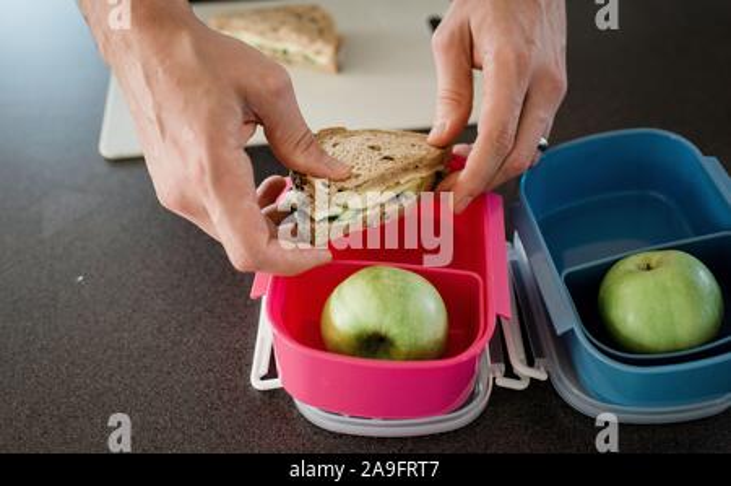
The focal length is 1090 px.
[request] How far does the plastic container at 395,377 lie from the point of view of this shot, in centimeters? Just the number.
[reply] 61.9
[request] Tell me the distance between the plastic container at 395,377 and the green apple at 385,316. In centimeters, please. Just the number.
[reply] 4.1
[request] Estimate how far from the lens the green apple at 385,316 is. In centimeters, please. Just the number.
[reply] 64.3
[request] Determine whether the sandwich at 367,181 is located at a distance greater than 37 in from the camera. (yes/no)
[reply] no
